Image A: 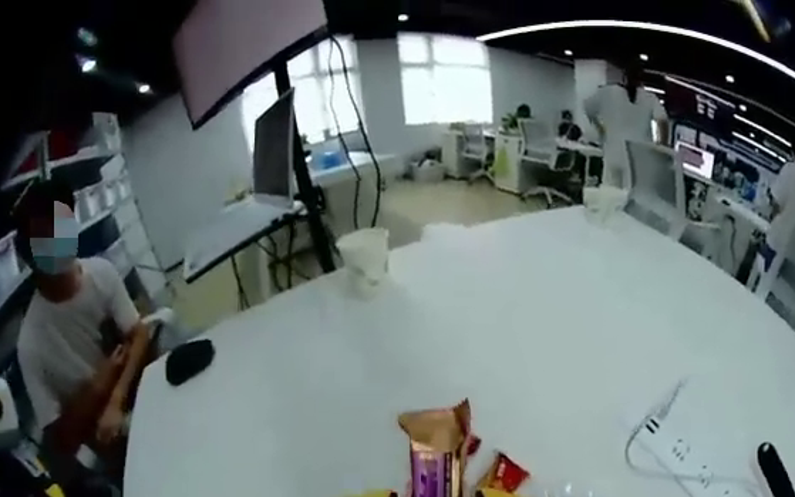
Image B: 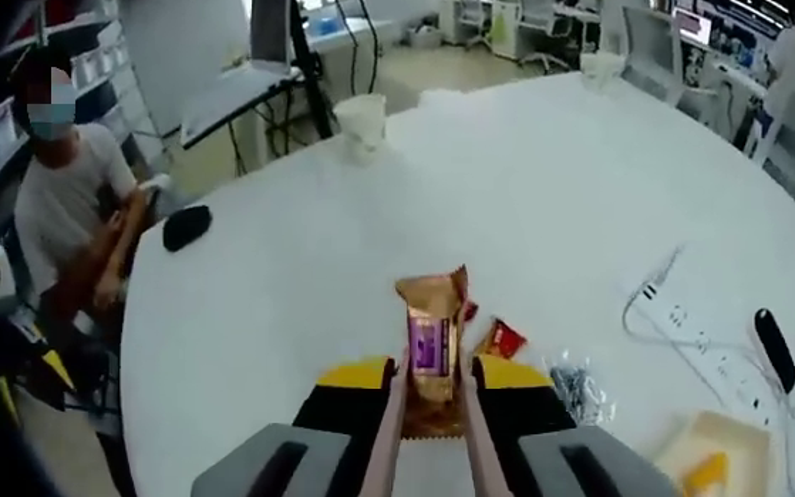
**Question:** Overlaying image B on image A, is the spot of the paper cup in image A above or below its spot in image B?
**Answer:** Below

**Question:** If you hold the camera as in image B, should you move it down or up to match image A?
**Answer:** Up

